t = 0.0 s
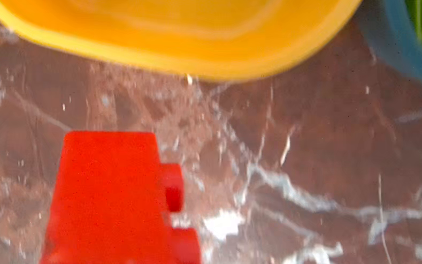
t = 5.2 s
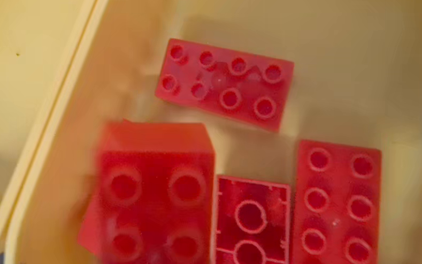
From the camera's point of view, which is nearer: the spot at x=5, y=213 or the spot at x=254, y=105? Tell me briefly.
The spot at x=5, y=213.

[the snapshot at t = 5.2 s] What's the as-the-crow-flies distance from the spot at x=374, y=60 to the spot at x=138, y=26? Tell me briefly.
Straight line: 4.5 inches.

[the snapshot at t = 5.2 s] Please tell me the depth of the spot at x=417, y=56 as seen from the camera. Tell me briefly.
That's 7.7 inches.

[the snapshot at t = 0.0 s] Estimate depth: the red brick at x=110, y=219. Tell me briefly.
Around 2.2 inches.

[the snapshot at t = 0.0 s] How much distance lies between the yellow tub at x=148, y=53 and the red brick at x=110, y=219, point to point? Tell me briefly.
Straight line: 3.6 inches.

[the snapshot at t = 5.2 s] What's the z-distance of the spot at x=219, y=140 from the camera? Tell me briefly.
Around 8.0 inches.

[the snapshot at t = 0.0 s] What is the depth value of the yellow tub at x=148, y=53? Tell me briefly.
Approximately 5.4 inches.

